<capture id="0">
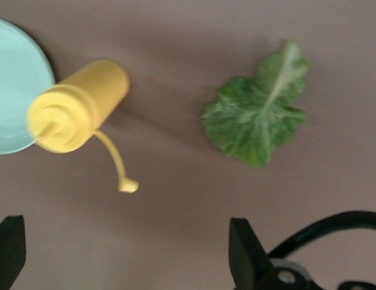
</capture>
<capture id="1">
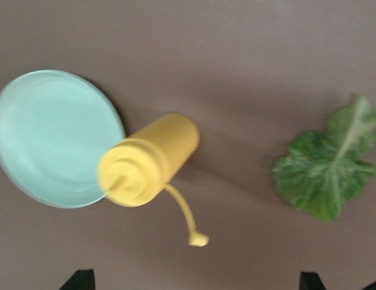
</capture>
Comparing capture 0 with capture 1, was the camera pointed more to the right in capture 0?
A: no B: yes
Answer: B
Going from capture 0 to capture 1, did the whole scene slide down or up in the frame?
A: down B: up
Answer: A
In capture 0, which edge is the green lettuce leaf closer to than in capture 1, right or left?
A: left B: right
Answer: A
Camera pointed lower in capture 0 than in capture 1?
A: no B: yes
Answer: B
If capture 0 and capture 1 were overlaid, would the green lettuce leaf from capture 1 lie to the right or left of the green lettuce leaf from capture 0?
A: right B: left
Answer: A
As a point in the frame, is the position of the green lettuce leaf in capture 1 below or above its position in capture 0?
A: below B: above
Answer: A
